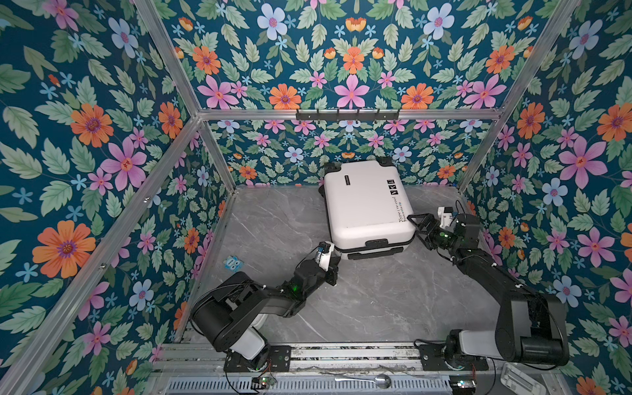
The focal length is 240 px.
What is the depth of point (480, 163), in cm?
110.8
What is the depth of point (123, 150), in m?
0.64
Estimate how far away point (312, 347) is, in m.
0.78
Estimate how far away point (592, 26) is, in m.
0.64
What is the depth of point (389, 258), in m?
0.97
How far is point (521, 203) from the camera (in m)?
0.88
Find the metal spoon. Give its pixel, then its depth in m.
(383, 381), 0.686 m
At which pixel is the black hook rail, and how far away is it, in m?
(317, 115), 0.937 m
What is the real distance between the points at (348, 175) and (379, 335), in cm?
58.0
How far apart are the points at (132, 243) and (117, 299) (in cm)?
14.6
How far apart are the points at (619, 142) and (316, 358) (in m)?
0.99
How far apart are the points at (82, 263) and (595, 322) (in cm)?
126.8
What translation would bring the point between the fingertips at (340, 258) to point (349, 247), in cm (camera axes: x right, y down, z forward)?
2.9, -4.2, -1.4
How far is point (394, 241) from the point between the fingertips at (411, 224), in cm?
8.7
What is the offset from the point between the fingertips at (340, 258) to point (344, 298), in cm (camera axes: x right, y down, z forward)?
1.4, 14.6, 0.2
